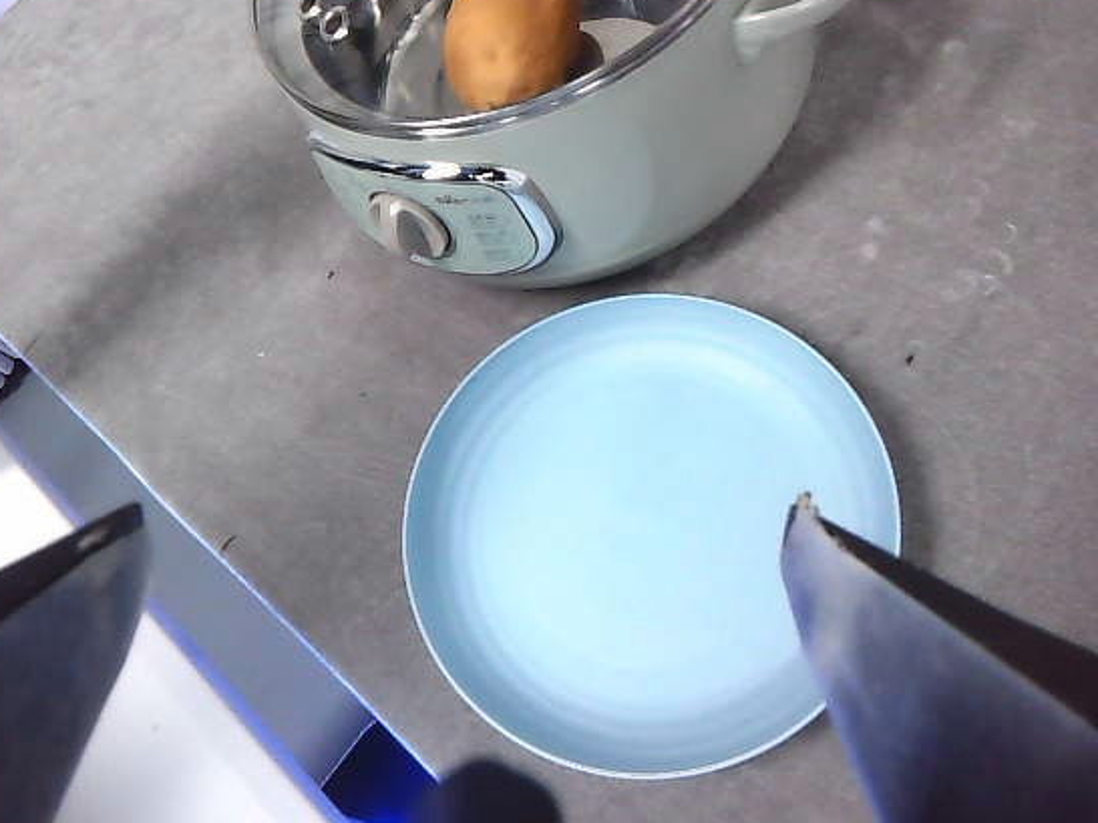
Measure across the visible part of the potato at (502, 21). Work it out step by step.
Real span ≈ 6.1 cm
Edge pixels: (447, 21), (578, 21)
Span in the image = 578 − 447 = 131 px
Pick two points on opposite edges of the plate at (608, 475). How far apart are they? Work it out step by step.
Real span ≈ 19.8 cm
Edge pixels: (537, 750), (750, 313)
Span in the image = √((750 − 537)² + (750 − 313)²) = 486 px
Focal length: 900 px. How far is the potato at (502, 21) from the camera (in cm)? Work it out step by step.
Distance = focal length × real span ÷ span in the image = 900 × 6.1 ÷ 131 = 41.9 cm
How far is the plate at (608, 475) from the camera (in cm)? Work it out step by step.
Distance = focal length × real span ÷ span in the image = 900 × 19.8 ÷ 486 = 36.7 cm
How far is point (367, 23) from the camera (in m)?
0.464
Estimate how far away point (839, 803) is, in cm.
31.8
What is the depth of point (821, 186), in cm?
43.0
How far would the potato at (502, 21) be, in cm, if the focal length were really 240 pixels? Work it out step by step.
Distance = focal length × real span ÷ span in the image = 240 × 6.1 ÷ 131 = 11.2 cm
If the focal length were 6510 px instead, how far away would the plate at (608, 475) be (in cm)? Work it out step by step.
Distance = focal length × real span ÷ span in the image = 6510 × 19.8 ÷ 486 = 265.2 cm
